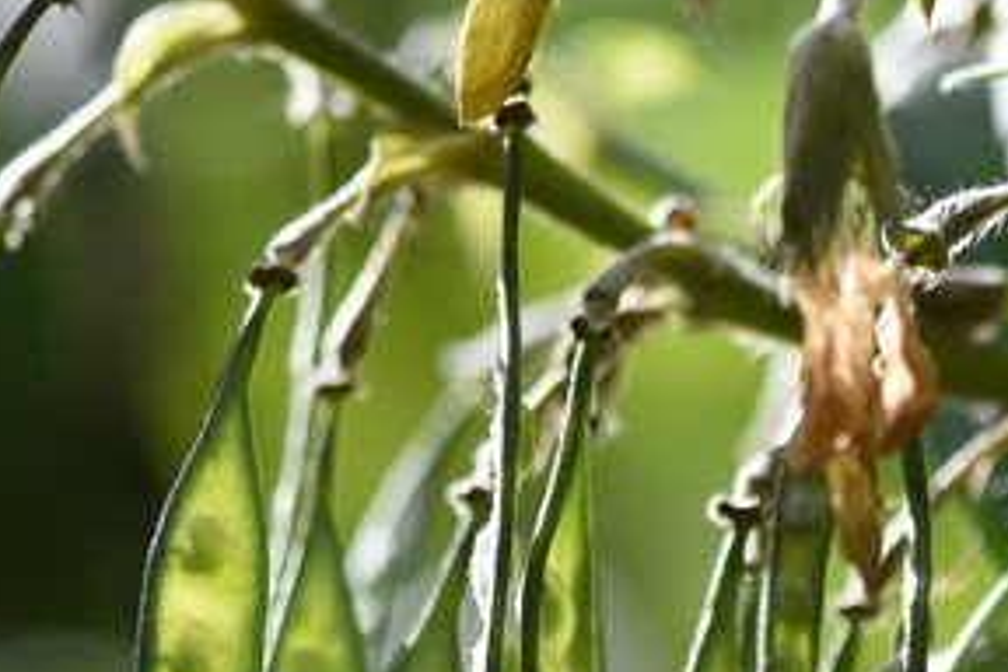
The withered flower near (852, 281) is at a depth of 31.2 centimeters.
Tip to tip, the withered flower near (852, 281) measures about 3.1 centimeters.
